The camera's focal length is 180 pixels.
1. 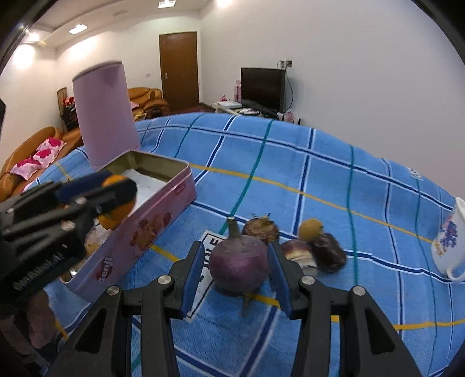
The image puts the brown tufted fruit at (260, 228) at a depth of 17.4 cm.
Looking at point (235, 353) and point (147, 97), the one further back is point (147, 97).
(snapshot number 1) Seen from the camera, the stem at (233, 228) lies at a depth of 13.7 cm.
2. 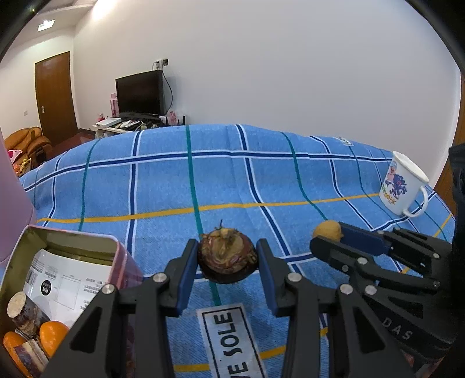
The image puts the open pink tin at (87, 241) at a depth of 11.5 cm.
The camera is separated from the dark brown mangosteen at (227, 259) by 10.1 cm.
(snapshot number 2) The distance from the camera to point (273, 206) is 21.4 cm.
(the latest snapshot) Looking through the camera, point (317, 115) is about 95.9 cm away.
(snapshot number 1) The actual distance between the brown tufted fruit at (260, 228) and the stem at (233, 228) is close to 4.5 cm.
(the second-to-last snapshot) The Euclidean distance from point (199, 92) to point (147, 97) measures 140.2 cm.
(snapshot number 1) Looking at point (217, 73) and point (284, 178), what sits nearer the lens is point (284, 178).
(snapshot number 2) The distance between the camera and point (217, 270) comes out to 9.8 cm.
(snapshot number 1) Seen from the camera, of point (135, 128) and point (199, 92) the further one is point (199, 92).
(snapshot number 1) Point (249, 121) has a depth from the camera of 31.1 cm.
